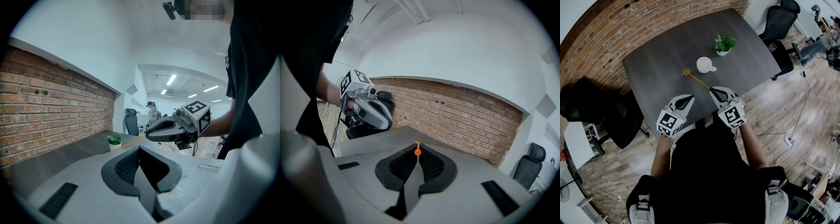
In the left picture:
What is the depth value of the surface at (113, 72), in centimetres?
That's 82.8 cm.
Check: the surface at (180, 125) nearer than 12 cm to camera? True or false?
false
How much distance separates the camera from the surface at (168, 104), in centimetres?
511.0 cm.
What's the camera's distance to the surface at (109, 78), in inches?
About 30.9 in from the camera.
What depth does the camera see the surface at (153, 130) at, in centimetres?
The camera is 19.1 cm from the surface at (153, 130).
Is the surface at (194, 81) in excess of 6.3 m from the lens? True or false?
false
